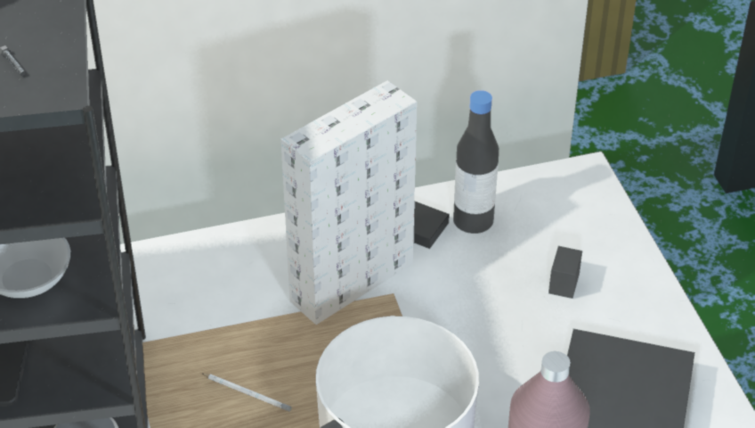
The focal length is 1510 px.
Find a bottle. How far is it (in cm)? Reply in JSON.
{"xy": [476, 168], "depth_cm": 210.8}
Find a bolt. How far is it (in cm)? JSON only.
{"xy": [12, 60], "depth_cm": 148.7}
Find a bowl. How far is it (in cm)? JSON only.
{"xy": [32, 267], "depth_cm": 170.0}
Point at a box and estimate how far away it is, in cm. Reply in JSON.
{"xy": [350, 200], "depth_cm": 196.0}
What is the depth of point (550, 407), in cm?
162.4
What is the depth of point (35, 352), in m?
1.809
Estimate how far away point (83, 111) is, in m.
1.443
